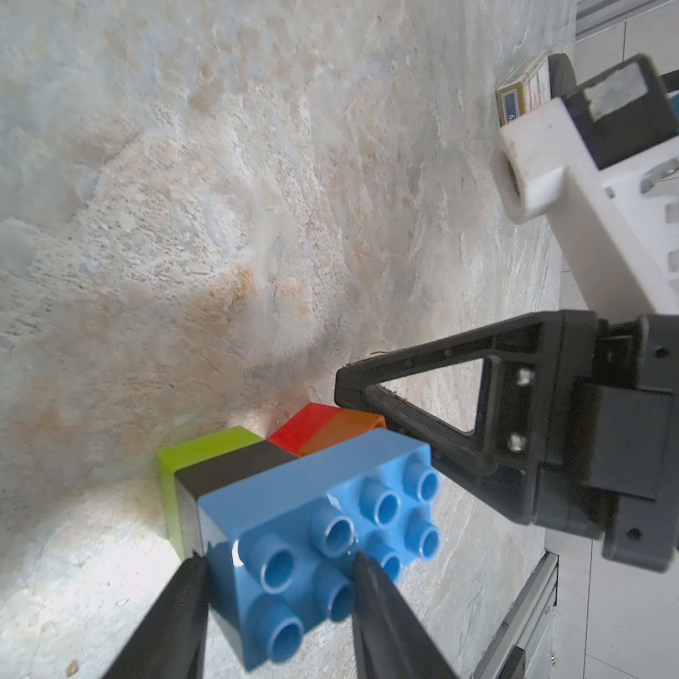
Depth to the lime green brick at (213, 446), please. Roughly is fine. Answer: 12 centimetres
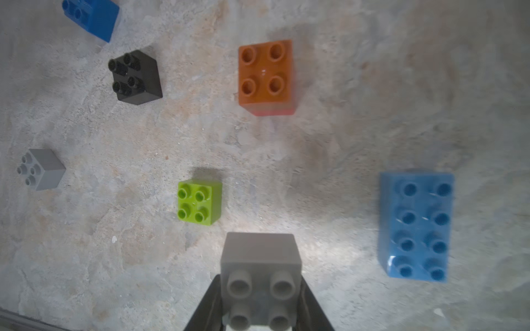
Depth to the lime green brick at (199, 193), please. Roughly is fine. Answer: 15 centimetres
